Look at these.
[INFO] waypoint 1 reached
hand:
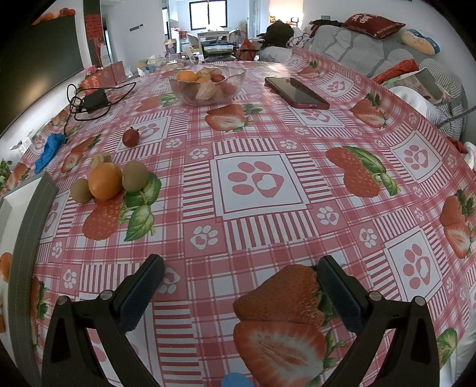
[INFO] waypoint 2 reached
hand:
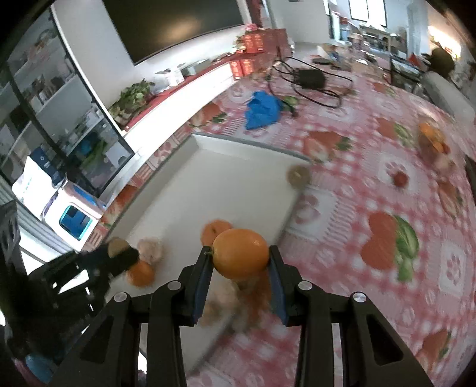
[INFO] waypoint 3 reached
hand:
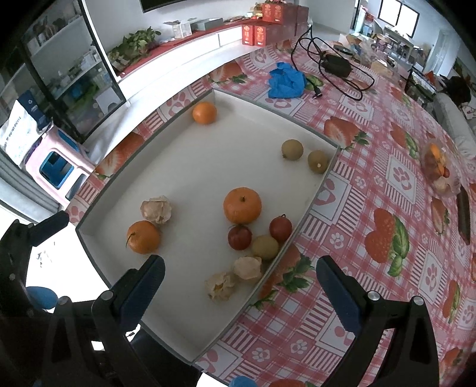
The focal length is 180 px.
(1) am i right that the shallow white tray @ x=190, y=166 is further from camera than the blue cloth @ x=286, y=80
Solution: No.
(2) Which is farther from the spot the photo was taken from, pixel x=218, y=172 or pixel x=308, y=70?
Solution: Pixel x=308, y=70.
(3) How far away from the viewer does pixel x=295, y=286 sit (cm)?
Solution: 17.0cm.
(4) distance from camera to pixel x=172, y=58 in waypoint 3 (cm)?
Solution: 113.7cm.
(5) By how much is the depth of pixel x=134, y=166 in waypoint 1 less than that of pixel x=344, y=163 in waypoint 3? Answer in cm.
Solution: 8.3cm.
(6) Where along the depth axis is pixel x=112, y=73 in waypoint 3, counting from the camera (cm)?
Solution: 82.9cm.
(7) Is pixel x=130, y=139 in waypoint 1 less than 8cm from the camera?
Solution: No.
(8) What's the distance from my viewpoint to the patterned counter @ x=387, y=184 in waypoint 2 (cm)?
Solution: 19.5cm.
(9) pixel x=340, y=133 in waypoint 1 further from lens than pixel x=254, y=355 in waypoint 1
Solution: Yes.
